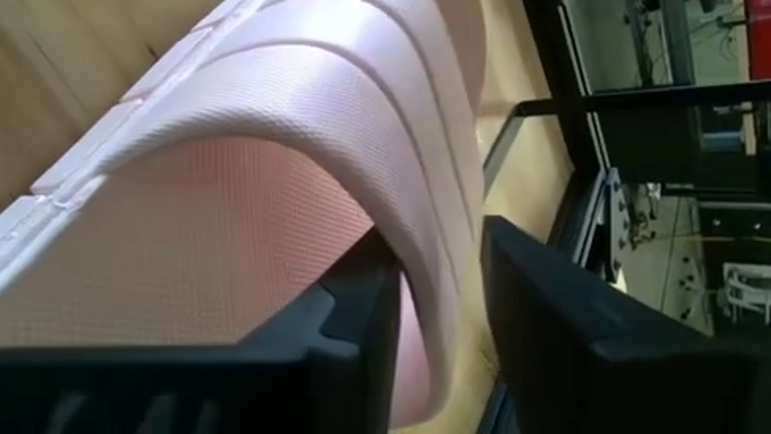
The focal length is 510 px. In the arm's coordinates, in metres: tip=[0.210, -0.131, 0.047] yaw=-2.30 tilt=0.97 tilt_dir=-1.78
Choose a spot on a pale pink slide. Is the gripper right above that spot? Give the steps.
Pale pink slide: at (281, 182)
Spot straight below the gripper: (448, 238)
Offset right in the image ≈ 0.006 m, ignoring height (the point only appears left of the landing spot because of the viewpoint)
Offset up in the image ≈ 0.012 m
Image right, in the arm's axes = (cos(yaw), sin(yaw)) = (cos(-2.30), sin(-2.30)) = (-0.666, -0.746)
Image up, in the arm's axes = (-sin(yaw), cos(yaw)) = (0.746, -0.666)
Move = offset right · image right + offset up · image up = 0.006 · (-0.666, -0.746) + 0.012 · (0.746, -0.666) = (0.005, -0.012) m
Goal = tip + move = (0.210, -0.131) + (0.005, -0.012) = (0.215, -0.143) m
Length of the move = √(0.005² + (-0.012)²) = 0.013 m
Lined up (within 0.02 m)? 0.013 < 0.02, so yes
